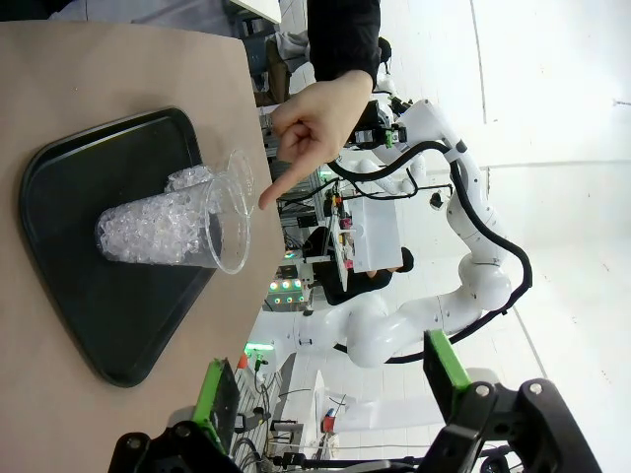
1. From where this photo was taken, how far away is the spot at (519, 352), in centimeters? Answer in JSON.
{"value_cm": 281}
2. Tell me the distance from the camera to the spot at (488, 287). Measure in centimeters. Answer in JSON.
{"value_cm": 76}
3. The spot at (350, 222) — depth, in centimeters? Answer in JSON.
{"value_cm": 275}
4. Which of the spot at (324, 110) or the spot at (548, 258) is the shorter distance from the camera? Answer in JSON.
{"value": "spot at (324, 110)"}
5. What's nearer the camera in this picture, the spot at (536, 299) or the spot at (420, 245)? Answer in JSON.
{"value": "spot at (536, 299)"}
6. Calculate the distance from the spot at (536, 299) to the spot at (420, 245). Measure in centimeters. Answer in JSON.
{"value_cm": 169}
